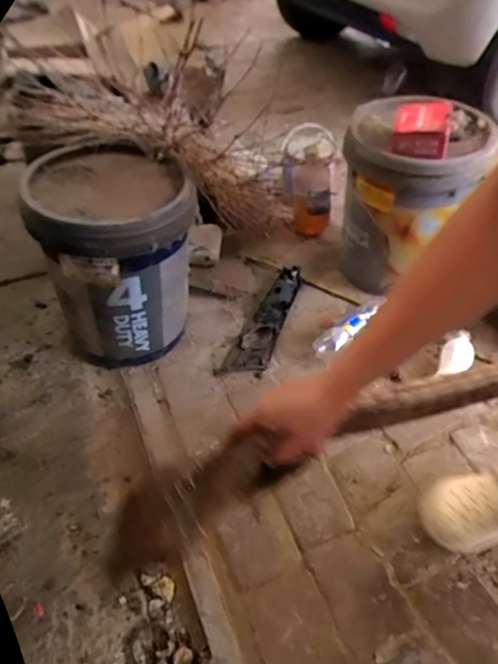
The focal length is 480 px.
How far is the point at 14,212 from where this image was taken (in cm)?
127.5

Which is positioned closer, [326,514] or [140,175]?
[326,514]

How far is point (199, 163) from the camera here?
0.90m

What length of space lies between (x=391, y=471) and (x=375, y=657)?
0.966 ft

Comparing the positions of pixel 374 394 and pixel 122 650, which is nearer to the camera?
pixel 374 394

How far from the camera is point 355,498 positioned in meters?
0.84

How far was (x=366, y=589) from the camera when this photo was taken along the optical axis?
73.6cm

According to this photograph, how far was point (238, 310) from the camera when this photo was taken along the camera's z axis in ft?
3.68

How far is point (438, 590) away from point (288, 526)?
0.801 feet

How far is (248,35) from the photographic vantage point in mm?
2338

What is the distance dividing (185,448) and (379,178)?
64.8cm

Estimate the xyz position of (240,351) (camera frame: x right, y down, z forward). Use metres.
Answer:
(-0.019, 0.043, 1.045)

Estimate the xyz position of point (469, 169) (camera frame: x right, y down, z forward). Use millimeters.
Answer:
(428, -317, 933)

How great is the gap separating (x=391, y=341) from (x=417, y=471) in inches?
20.95

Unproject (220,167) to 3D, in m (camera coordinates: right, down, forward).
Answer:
(-0.050, -0.286, 0.832)

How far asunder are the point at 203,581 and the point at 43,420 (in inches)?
16.70

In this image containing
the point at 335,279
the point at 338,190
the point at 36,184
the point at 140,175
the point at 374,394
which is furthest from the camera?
the point at 338,190

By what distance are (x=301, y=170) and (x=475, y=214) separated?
0.93 m

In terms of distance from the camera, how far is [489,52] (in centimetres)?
147.5

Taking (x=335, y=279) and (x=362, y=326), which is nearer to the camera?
(x=362, y=326)

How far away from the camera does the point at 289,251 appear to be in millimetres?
1262

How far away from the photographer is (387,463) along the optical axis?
883 mm

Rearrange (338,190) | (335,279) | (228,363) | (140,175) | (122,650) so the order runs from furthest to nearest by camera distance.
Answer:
(338,190) → (335,279) → (228,363) → (140,175) → (122,650)
